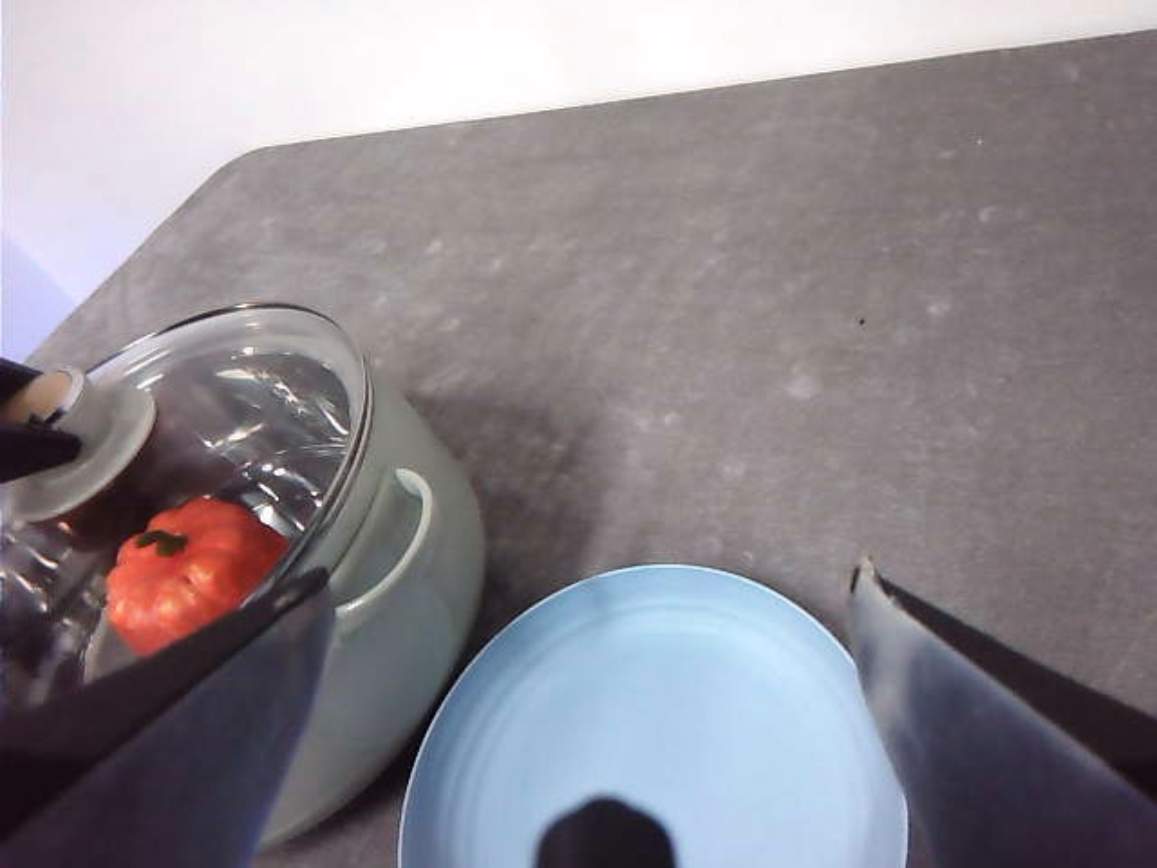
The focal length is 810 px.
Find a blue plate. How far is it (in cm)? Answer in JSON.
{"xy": [673, 691], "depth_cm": 35.7}
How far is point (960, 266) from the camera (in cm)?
46.3
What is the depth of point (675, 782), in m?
0.333
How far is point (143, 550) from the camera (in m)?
0.362
